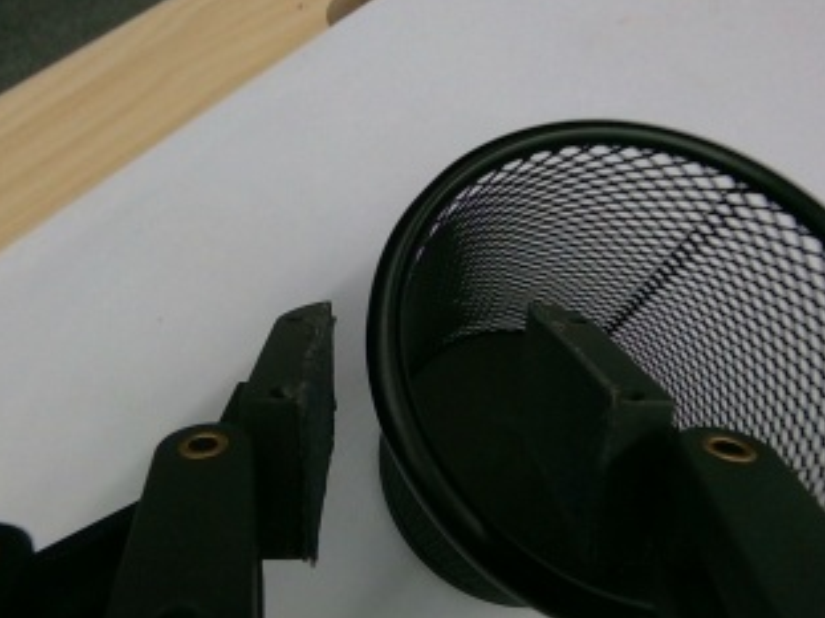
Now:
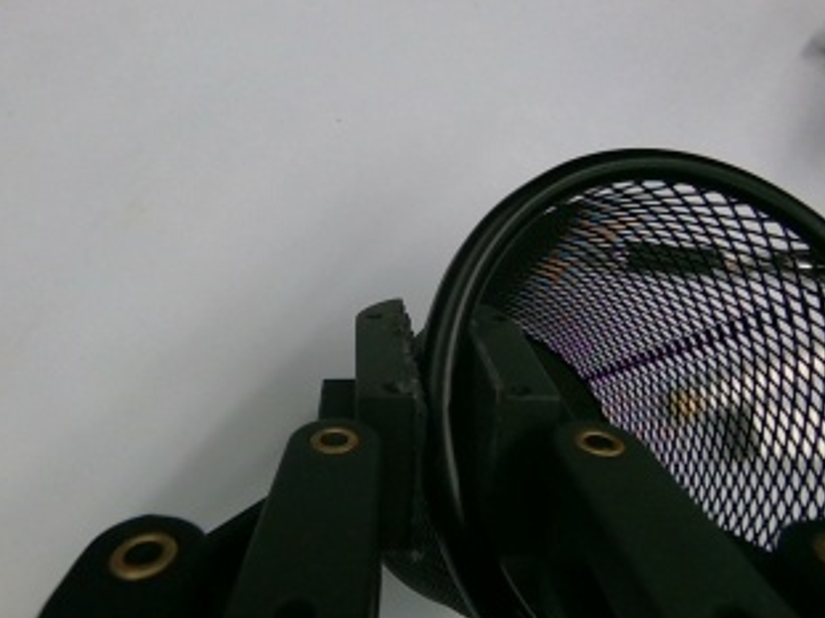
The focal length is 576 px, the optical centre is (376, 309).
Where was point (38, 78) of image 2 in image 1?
[192, 250]
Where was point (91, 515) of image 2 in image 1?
out of view
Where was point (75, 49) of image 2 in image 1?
[237, 210]
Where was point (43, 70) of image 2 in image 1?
[199, 239]
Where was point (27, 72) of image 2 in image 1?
[180, 242]
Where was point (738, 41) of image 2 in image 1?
out of view
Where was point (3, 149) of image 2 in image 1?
[149, 353]
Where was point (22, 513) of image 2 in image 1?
out of view
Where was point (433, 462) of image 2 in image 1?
on the gripper
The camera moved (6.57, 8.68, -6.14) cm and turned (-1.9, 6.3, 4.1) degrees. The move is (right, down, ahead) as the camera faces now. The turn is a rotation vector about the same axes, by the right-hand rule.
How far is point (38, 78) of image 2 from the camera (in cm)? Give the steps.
Same point in image 1: (192, 250)
Lens distortion: small
Corrected for the turn = (192, 250) rotated by (1.9, -6.3, -4.1) degrees = (114, 244)
Shift in y = 244 - 78 = 166 px
Pixels from centre = 244 - 309 = -65 px
Depth = (focal length * move down - pixels from centre * move ahead) / shift = (576 * 8.68 - (-65) * (-6.14)) / 166 = (4999.68 - 399.1) / 166 = 4600.58 / 166 = 27.7 cm
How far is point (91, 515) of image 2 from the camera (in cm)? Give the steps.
Same point in image 1: out of view, so can't triangulate
Estimated depth ~ 19.6 cm
